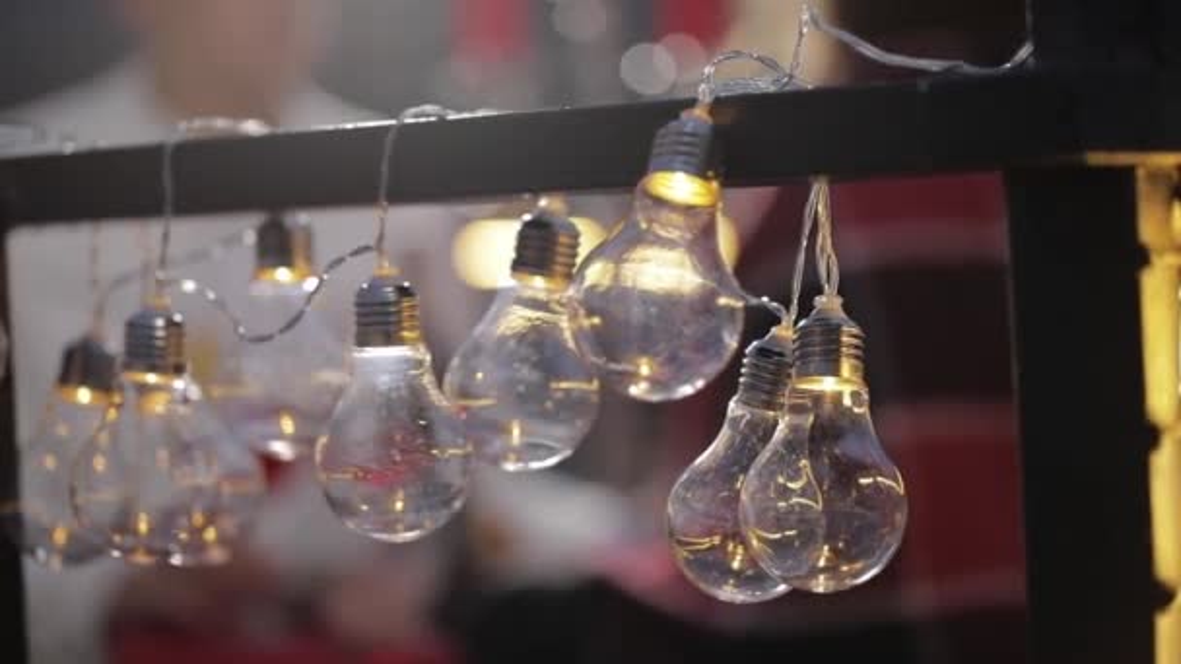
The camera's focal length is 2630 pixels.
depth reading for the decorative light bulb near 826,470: 0.842 meters
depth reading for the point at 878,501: 0.839 meters
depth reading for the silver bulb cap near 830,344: 0.860 meters
